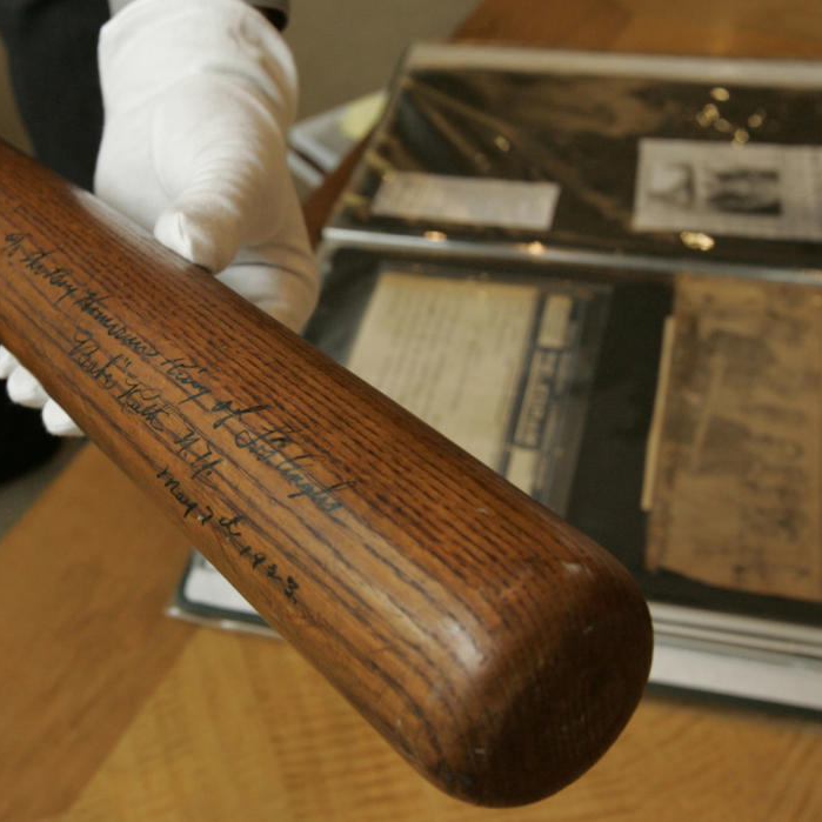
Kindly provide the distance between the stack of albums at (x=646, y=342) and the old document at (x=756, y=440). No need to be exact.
~10 cm

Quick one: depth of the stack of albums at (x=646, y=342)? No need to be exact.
It's 87 cm away.

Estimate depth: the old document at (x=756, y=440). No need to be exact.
Looks like 80 cm.

